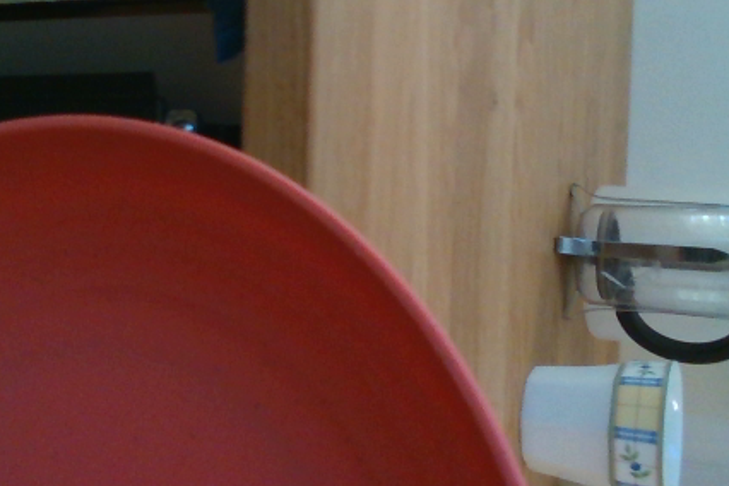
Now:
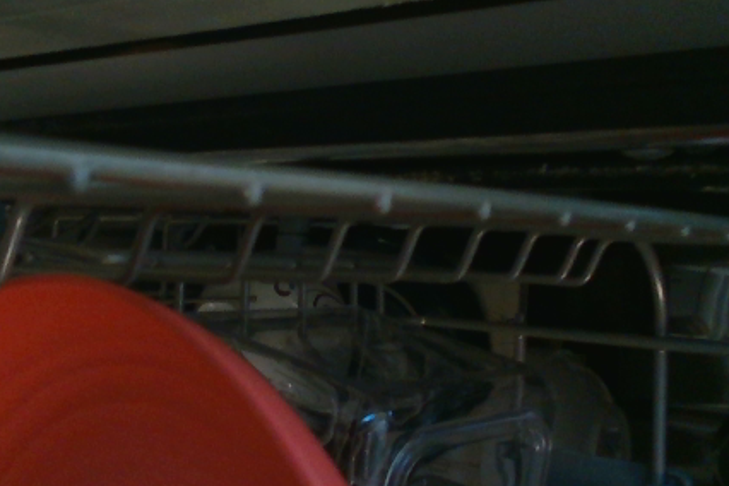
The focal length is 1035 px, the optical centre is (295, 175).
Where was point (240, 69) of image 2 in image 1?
out of view
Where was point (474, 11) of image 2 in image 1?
out of view
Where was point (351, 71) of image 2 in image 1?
out of view
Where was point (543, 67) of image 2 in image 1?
out of view
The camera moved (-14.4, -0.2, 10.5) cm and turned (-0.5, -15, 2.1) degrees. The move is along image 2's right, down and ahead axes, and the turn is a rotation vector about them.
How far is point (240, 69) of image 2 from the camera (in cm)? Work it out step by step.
Same point in image 1: out of view, so can't triangulate
Depth by eye ≈ 47.5 cm
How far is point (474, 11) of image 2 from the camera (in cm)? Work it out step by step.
Same point in image 1: out of view, so can't triangulate
Depth by eye ≈ 38.3 cm
